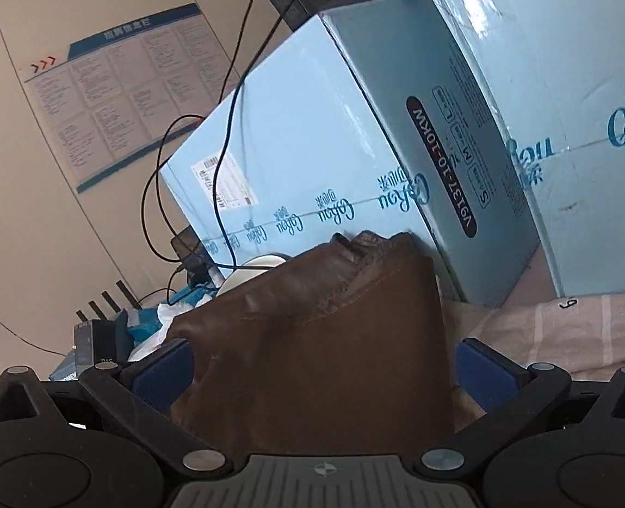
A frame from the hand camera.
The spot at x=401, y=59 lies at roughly 26 centimetres from the camera.
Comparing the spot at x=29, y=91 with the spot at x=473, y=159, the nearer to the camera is the spot at x=473, y=159.
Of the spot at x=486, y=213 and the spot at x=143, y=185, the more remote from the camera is the spot at x=143, y=185.
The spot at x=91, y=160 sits 179 centimetres from the camera.
